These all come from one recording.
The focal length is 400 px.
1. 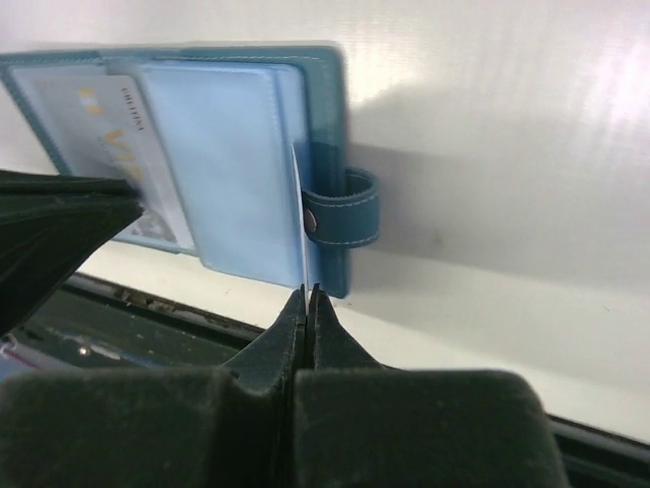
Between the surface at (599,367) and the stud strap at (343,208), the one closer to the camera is the stud strap at (343,208).
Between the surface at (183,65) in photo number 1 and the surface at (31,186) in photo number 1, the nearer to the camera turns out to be the surface at (183,65) in photo number 1.
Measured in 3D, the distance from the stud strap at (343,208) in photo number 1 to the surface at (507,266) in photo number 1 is 6.6 cm.
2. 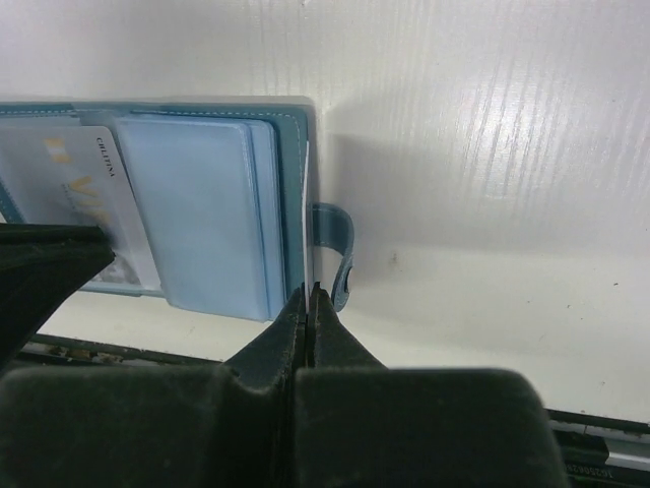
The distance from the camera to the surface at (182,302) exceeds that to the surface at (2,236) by 4.8 cm.
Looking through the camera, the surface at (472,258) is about 17.4 cm away.
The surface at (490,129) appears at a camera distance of 14.4 cm.
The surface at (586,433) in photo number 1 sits 18.5 cm from the camera.
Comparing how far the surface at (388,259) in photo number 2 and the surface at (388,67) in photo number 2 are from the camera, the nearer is the surface at (388,67) in photo number 2.
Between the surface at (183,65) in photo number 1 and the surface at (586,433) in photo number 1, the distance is 23.3 cm.
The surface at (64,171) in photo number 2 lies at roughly 17.9 cm from the camera.
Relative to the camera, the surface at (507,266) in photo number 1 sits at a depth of 14.7 cm.
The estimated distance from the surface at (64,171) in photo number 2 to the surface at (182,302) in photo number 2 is 8.1 cm.
